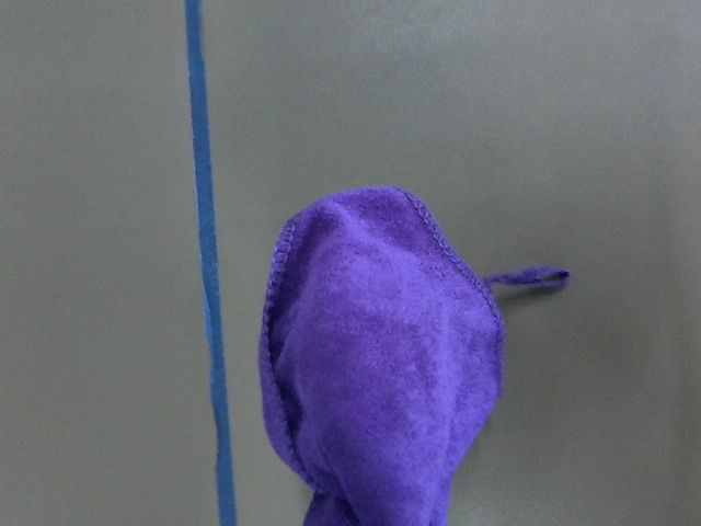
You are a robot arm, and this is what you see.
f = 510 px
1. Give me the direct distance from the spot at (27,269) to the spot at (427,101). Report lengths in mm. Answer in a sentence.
It's about 249 mm.
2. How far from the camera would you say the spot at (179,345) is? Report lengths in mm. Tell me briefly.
286 mm or so.
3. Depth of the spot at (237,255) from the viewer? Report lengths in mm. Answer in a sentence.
That's 282 mm.
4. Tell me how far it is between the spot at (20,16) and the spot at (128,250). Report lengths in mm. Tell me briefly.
Roughly 154 mm in a straight line.
